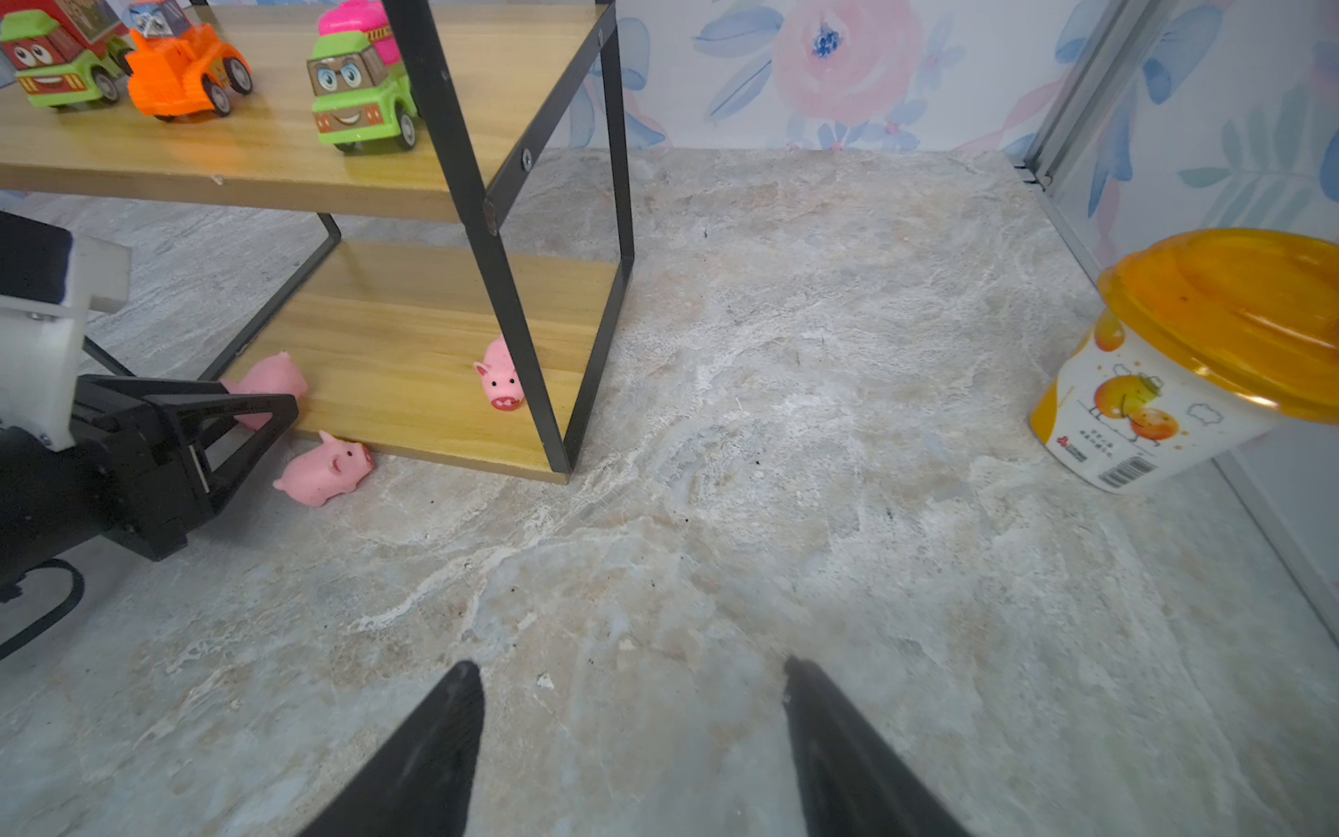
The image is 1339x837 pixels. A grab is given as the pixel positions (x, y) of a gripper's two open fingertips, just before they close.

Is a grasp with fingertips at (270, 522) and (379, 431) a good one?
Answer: Yes

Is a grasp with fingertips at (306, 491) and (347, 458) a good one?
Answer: No

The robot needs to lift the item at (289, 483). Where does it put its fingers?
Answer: [[271, 499], [390, 461]]

